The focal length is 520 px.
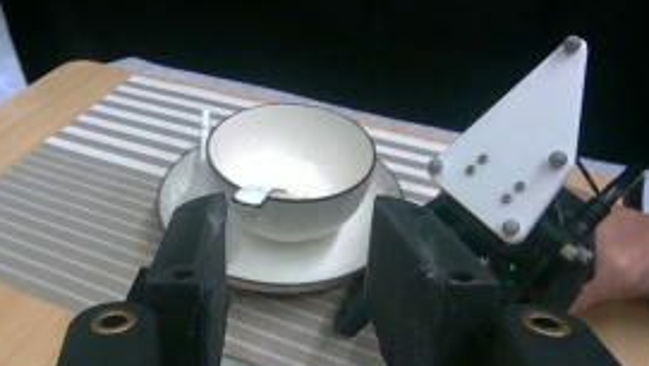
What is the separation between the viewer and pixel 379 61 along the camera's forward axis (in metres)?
1.34

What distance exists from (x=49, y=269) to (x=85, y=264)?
0.03 m

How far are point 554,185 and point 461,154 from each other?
1.62 inches

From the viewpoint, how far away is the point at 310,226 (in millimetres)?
330

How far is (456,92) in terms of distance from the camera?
132.9 cm

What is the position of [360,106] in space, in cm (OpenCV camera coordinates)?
(8.9, -20.2, 143.3)

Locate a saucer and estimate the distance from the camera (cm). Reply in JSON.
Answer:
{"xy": [271, 261], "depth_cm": 35.9}

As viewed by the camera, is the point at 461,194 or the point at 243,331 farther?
the point at 243,331

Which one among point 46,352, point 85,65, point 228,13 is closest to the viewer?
point 46,352

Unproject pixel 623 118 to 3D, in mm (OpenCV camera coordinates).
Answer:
(648, -138, 1252)

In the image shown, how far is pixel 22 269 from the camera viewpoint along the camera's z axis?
1.122 feet

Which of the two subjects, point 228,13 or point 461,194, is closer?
point 461,194

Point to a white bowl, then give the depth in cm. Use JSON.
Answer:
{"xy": [288, 163], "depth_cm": 39.7}

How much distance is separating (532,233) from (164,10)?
4.668 feet

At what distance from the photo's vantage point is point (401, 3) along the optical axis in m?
1.25

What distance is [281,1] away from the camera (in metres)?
1.34

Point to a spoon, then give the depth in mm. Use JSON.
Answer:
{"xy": [255, 190], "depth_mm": 298}

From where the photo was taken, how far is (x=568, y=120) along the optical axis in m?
0.23

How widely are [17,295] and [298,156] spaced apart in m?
0.22

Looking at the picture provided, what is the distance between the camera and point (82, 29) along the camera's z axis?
1.42 m
